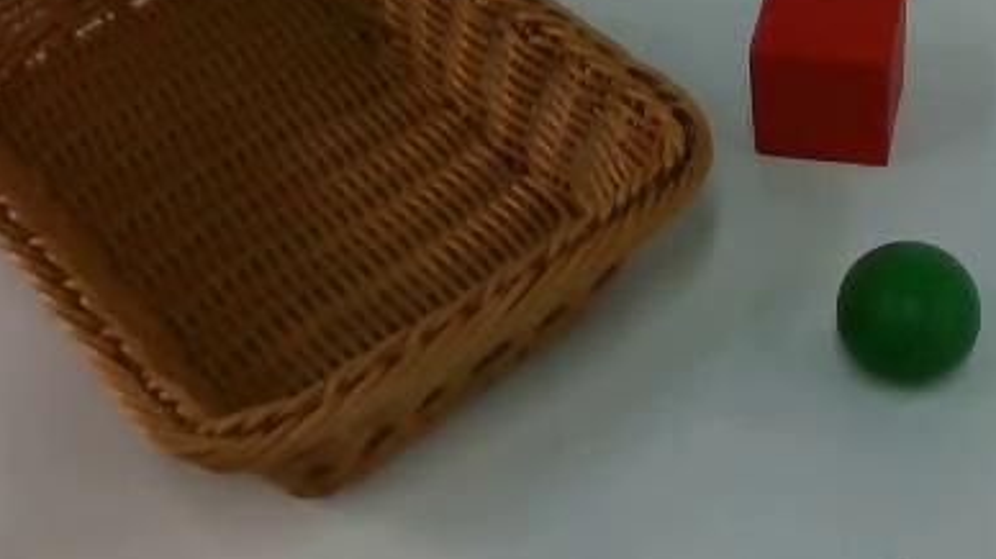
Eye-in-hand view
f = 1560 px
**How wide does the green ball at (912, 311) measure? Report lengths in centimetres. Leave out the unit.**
4.2

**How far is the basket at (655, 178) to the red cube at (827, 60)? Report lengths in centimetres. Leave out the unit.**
8.3

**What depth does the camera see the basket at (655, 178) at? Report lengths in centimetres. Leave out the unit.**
46.2

